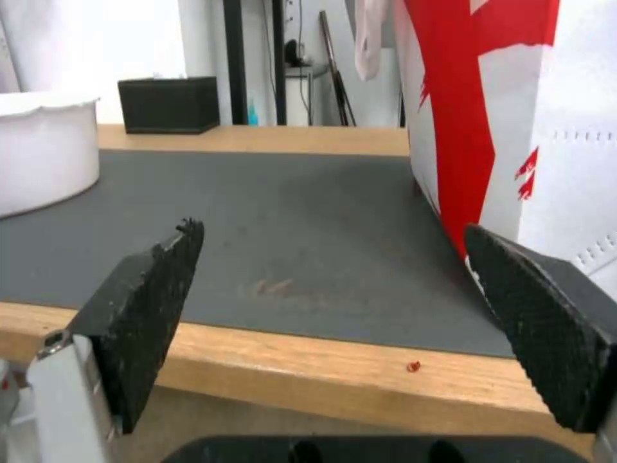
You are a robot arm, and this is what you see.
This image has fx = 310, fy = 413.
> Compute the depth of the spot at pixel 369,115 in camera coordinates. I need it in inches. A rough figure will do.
Approximately 116 inches
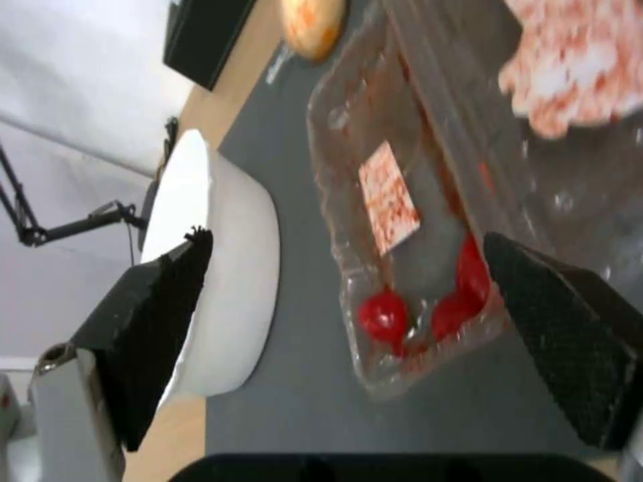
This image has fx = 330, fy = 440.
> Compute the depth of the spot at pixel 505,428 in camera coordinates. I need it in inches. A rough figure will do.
Approximately 7 inches
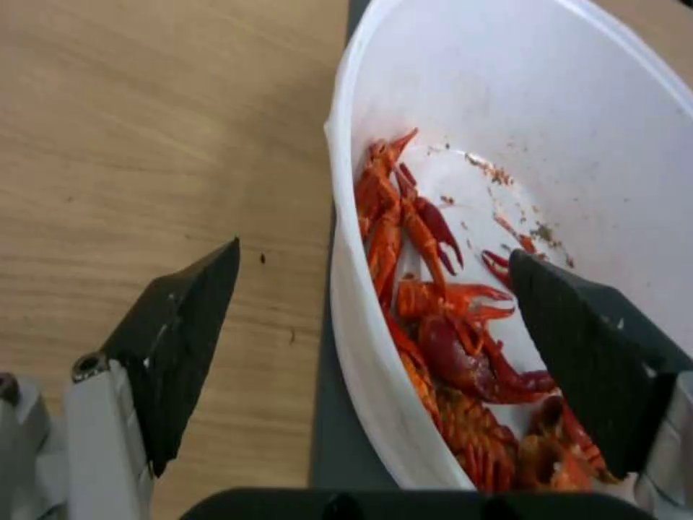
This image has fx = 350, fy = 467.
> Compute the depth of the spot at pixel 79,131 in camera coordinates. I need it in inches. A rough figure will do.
Approximately 7 inches
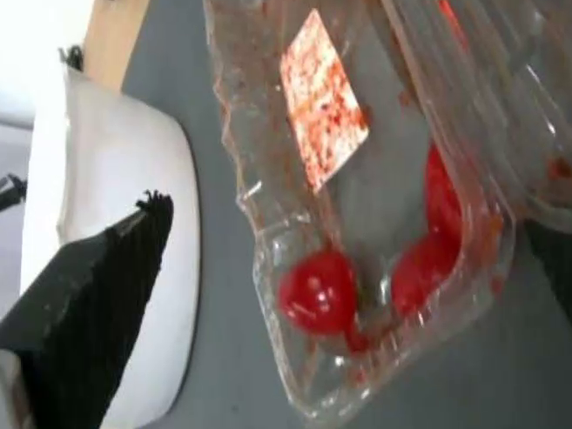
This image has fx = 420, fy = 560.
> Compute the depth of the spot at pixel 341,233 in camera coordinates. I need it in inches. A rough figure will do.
Approximately 7 inches
